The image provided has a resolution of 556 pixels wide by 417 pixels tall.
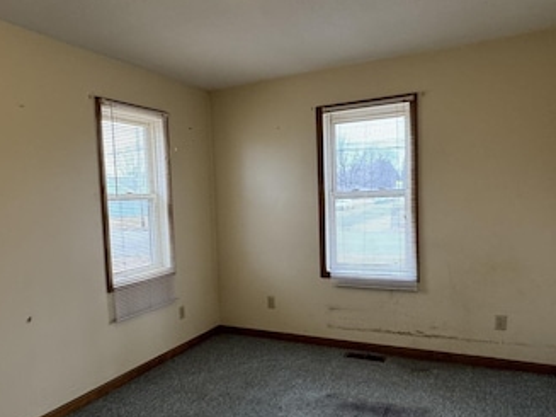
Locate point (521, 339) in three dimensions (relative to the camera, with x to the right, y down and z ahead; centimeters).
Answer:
(179, 98, 343)

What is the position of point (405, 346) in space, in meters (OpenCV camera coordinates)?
(1.04, 1.15, 3.76)

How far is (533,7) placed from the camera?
9.46 feet

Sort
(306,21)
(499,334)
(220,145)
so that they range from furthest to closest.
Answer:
(220,145) > (499,334) > (306,21)

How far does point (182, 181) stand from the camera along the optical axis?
4.08 meters

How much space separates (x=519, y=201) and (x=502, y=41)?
45.4 inches

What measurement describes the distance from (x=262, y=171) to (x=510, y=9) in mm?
2244

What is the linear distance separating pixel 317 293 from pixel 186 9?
2552 millimetres

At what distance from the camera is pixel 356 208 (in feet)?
13.0

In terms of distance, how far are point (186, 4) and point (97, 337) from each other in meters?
2.26

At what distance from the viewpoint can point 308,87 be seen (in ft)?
13.3

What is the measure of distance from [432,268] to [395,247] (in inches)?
13.1

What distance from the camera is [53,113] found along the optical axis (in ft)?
9.55

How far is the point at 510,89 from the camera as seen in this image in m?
3.42

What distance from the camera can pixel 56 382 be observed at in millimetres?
2815

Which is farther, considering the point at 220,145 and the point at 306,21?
the point at 220,145

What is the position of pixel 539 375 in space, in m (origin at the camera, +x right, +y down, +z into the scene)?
(1.87, 1.21, 3.31)

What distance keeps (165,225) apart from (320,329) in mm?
1665

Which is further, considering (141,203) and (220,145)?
(220,145)

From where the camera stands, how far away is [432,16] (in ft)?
9.62

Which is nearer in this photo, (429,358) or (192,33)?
(192,33)

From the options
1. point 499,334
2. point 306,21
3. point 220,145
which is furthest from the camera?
point 220,145

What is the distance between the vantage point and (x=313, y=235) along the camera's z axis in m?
4.09
